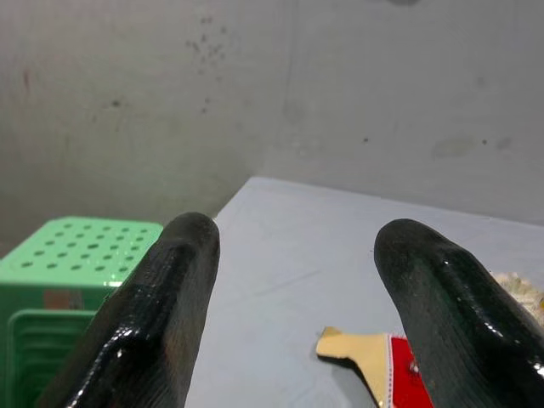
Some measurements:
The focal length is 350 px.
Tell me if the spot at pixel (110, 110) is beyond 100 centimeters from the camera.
No

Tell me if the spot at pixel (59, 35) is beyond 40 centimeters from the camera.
Yes

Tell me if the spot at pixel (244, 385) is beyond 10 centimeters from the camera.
Yes

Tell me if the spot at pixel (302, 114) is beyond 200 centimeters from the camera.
No

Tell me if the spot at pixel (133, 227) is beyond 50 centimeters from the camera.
Yes

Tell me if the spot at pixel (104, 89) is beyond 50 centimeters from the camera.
Yes

